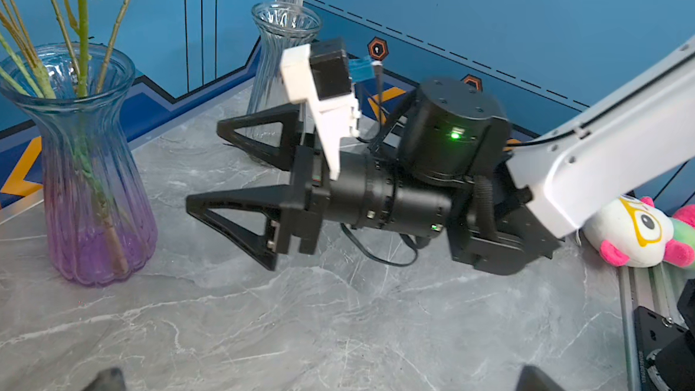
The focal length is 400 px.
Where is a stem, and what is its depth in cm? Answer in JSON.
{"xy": [107, 70], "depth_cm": 36.4}
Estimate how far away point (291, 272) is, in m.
0.49
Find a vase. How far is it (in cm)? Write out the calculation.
Pixel: (98, 212)
Opposite edges: (55, 44), (128, 276)
Size in the image = √((128 − 55)² + (276 − 44)²) = 243 px
Actual size ≈ 22.9 cm
Depth = focal length × actual size ÷ size in the image = 400 × 22.9 ÷ 243 = 37.7 cm
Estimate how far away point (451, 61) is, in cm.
75.2
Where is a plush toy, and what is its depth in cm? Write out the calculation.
Pixel: (638, 237)
Opposite edges: (652, 265), (655, 208)
Size in the image = √((655 − 652)² + (265 − 208)²) = 57 px
Actual size ≈ 8.0 cm
Depth = focal length × actual size ÷ size in the image = 400 × 8.0 ÷ 57 = 56.1 cm
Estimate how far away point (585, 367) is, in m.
0.47
